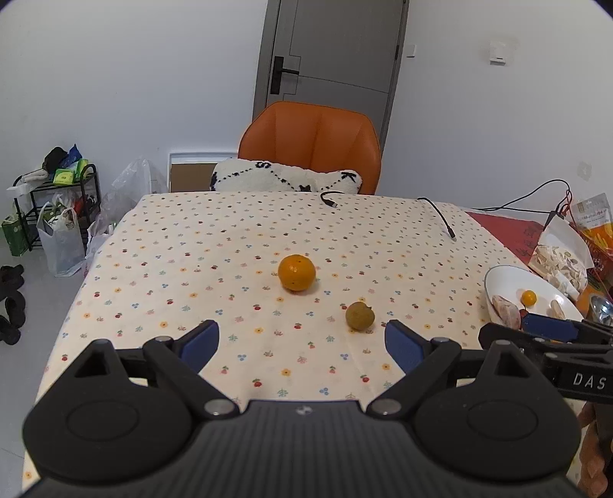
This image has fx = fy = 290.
> In the real world, how wide is the orange at (297, 270) (meters)? Tell me briefly.
0.039 metres or so.
> I want the one farther from the camera, the white plate or the small yellow fruit at (358, 315). Tell me briefly.
The white plate is further.
> How far into the scene is the orange at (297, 270), counting from the camera (meters)? Tell me briefly.
Close to 0.288 metres.
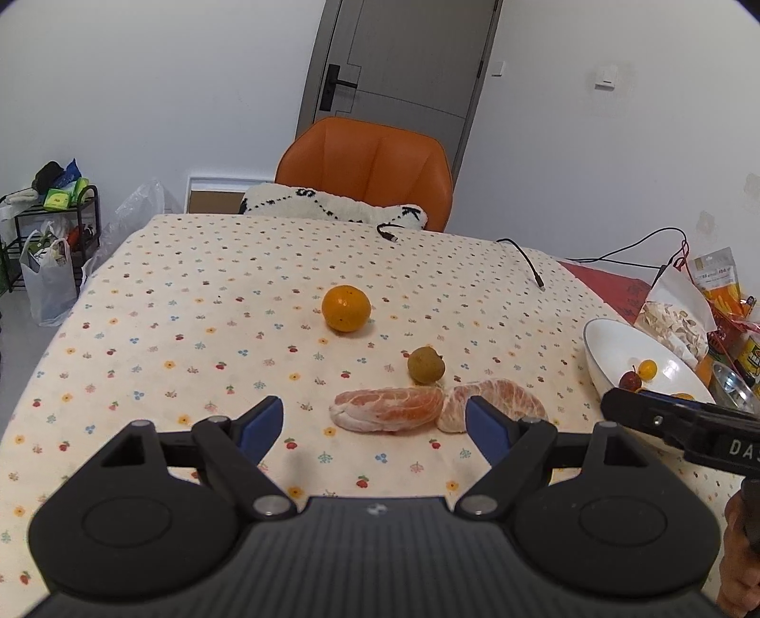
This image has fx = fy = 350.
> In the real world, how wide is the small yellow fruit at (346, 307) (meters)? Tell me briefly.
0.039 metres or so.
> How far into the scene is the small yellow fruit at (346, 307), counting from the camera (meters)? Tell me briefly.
Close to 0.274 metres.
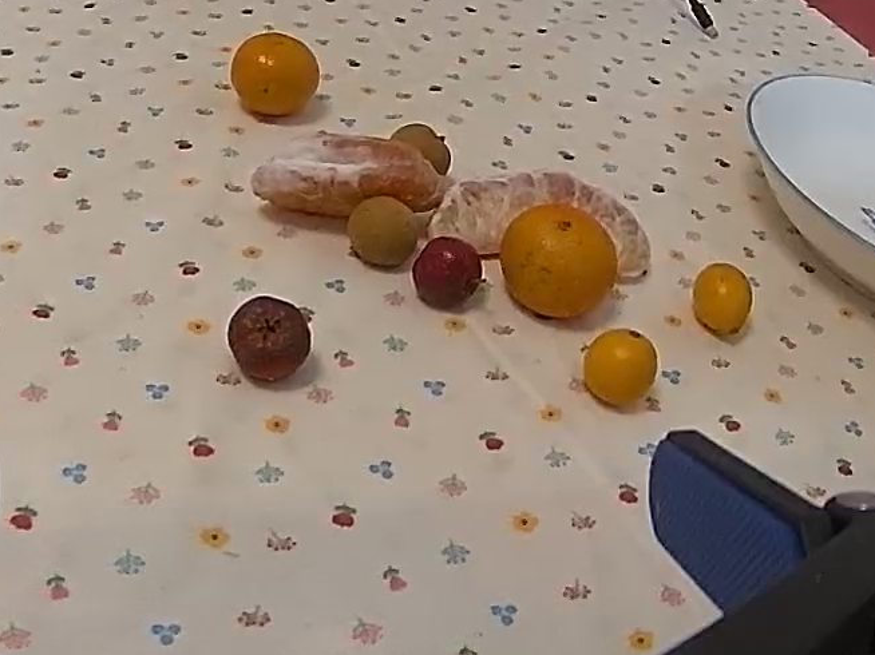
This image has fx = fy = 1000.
> In the real world, how wide is the brown fruit at (268, 333) (meters)? Tell me briefly.
0.025 metres or so.
> How far into the scene is the red fruit at (446, 272), counting from the camera (meters)? Tell me briefly.
Close to 0.344 metres.
